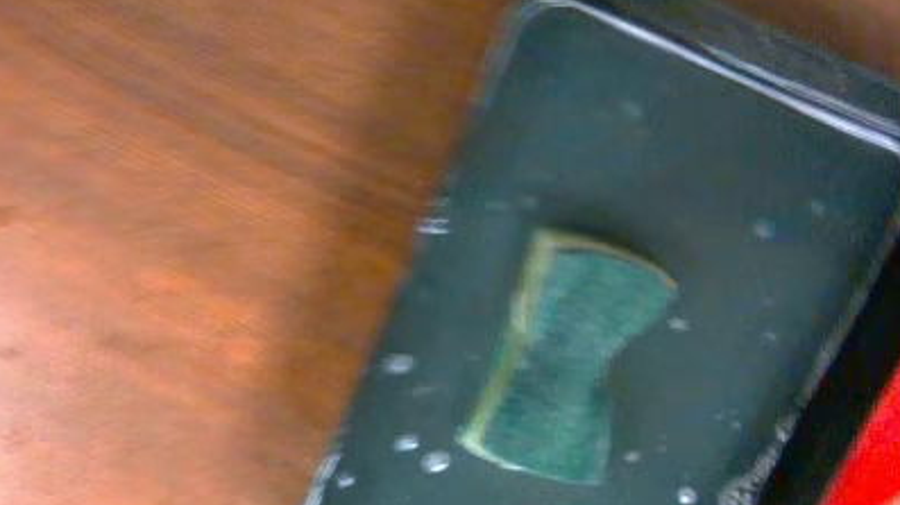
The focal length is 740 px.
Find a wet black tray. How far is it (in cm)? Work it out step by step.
Location: (749, 159)
Opposite edges: (409, 269), (841, 463)
Apparent size = √((841 - 409)² + (463 - 269)²) = 474 px
Actual size ≈ 19.0 cm
Distance = focal length × actual size / apparent size = 740 × 19.0 / 474 = 29.7 cm
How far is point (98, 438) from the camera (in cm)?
32.3
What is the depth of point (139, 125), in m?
0.296
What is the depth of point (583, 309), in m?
0.299
